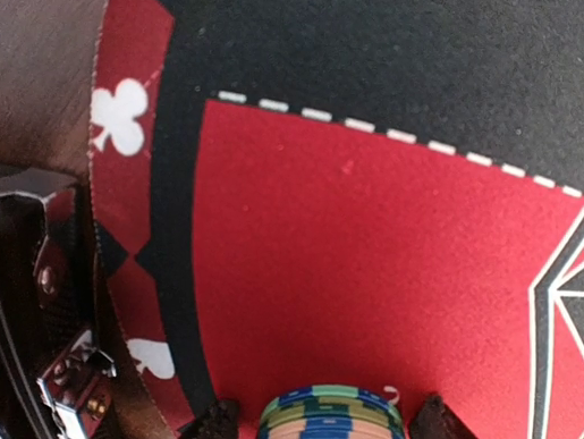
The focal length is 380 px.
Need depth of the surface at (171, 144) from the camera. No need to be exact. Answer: It's 69mm away.
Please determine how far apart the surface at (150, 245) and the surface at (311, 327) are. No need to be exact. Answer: About 39mm apart.
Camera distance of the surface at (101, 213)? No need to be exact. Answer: The surface at (101, 213) sits about 76mm away.
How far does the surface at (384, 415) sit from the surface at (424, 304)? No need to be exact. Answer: Looks like 31mm.
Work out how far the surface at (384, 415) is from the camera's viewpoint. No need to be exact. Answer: 82mm, roughly.
